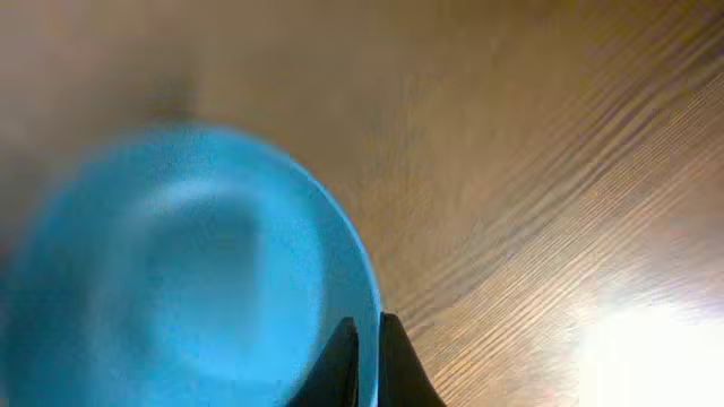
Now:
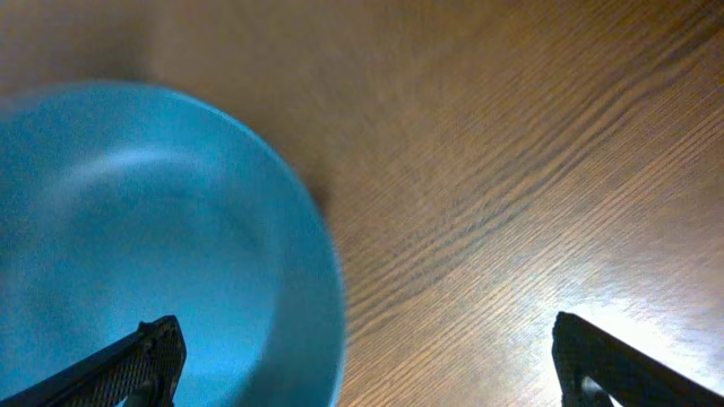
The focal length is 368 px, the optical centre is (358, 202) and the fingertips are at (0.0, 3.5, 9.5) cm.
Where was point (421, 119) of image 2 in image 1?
[448, 139]
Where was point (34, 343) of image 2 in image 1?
[119, 350]
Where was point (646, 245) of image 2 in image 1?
[685, 250]
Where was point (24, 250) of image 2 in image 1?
[108, 272]
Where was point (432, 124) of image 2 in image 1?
[459, 144]
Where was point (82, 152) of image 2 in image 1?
[153, 185]
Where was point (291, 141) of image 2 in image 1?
[329, 167]
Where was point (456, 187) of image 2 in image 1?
[485, 200]
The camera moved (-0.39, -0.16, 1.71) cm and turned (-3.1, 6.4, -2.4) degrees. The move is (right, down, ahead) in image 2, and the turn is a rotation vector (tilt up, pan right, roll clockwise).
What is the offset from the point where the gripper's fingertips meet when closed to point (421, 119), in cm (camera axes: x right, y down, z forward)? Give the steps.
In image 1: (448, 139)
Lens distortion: small
Corrected for the turn = (448, 139) rotated by (3.1, -6.4, 2.4) degrees = (409, 123)
Parallax in x = 409 - 421 = -12 px
Pixels from centre = 409 - 358 = 51 px
Depth = (focal length * move right - pixels from centre * move ahead) / parallax = (368 * (-0.39) - 51 * 1.71) / (-12) = (-143.52 - 87.21) / (-12) = -230.73 / (-12) = 19.2 cm
Right of the camera = (x - centre x) * depth / focal length = (421 - 358) * 19.2 / 368 = 3.3 cm
Down from the camera = (y - centre y) * depth / focal length = (119 - 202) * 19.2 / 368 = -4.3 cm
From the fingertips = (right, down, depth) - fingertips = (3.3, -4.3, 19.2) - (0.0, 3.5, 9.5) = (3.3, -7.8, 9.7) cm
Between the fingers? no
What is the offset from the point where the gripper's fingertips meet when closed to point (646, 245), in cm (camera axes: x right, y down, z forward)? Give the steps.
In image 1: (685, 250)
Lens distortion: small
Corrected for the turn = (685, 250) rotated by (3.1, -6.4, 2.4) degrees = (615, 238)
Parallax in x = 615 - 646 = -31 px
Pixels from centre = 615 - 358 = 257 px
Depth = (focal length * move right - pixels from centre * move ahead) / parallax = (368 * (-0.39) - 257 * 1.71) / (-31) = (-143.52 - 439.47) / (-31) = -582.99 / (-31) = 18.8 cm
Right of the camera: about 14.9 cm
Down from the camera: about 2.3 cm
From the fingertips = (right, down, depth) - fingertips = (14.9, 2.3, 18.8) - (0.0, 3.5, 9.5) = (14.9, -1.2, 9.3) cm
Between the fingers? no
